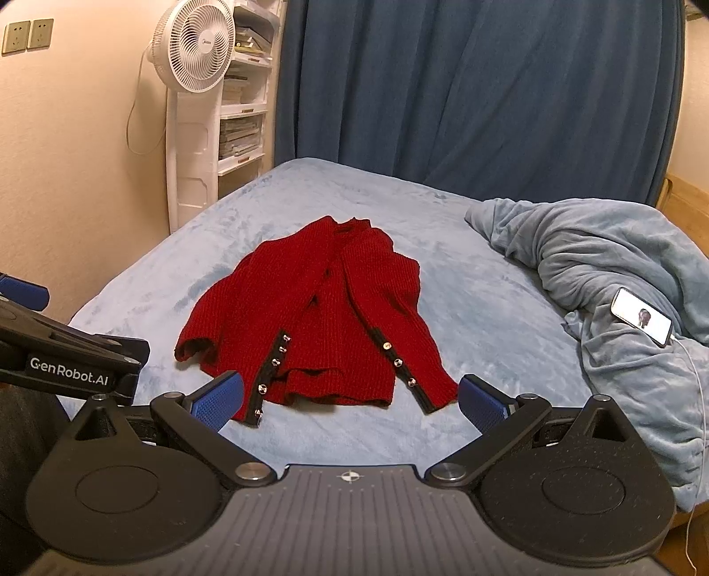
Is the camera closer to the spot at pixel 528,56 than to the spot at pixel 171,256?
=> nope
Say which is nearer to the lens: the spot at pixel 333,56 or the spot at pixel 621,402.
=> spot at pixel 621,402
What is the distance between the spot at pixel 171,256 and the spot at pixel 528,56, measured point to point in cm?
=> 163
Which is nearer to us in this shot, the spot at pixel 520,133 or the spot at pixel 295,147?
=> spot at pixel 520,133
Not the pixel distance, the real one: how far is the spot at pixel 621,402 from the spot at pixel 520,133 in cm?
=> 132
